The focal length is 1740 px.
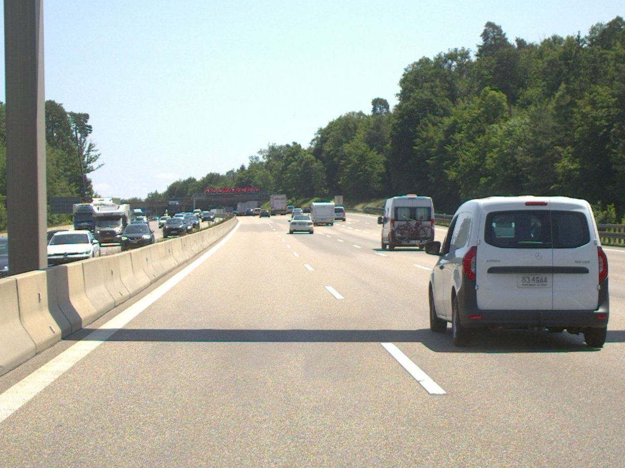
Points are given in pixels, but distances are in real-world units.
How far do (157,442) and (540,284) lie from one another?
8234 millimetres

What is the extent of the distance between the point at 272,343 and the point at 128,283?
10734 millimetres

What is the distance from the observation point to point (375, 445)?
11.6 m

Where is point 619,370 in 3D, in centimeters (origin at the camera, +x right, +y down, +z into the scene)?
(304, 135, 1728)

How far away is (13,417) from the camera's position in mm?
12930

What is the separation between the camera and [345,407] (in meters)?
13.8

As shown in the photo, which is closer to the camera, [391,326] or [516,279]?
[516,279]

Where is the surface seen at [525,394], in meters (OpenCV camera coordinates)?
(1.83, 1.37, 14.98)

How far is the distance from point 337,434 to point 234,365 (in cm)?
558

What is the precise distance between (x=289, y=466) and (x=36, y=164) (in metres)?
14.9

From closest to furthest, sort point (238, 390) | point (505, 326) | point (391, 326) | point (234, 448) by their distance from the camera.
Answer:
point (234, 448) → point (238, 390) → point (505, 326) → point (391, 326)

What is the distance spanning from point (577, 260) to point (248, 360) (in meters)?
3.73

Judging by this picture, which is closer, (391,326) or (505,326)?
(505,326)

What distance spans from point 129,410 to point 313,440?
2.27 metres

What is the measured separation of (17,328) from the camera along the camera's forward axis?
57.8 ft

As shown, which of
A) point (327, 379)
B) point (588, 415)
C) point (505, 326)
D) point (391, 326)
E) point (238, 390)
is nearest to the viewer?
point (588, 415)

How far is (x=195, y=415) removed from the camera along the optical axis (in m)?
13.2

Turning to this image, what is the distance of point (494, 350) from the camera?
19.4m

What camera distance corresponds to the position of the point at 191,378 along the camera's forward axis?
640 inches

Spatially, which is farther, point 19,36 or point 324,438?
point 19,36

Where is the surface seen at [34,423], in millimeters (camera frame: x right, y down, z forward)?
(-2026, 1374, 12646)

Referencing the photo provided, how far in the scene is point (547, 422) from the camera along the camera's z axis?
1294 cm

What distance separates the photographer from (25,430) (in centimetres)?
1217
